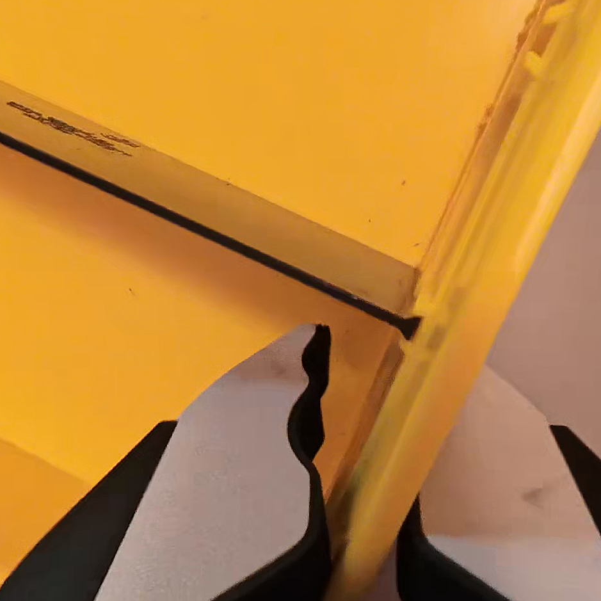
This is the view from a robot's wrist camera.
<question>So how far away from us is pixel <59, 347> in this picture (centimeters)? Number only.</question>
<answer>20.0</answer>
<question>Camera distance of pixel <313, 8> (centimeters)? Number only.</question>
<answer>15.9</answer>
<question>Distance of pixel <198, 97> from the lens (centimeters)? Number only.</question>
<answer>17.3</answer>
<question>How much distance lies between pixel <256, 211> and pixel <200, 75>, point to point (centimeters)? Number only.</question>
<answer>5.4</answer>
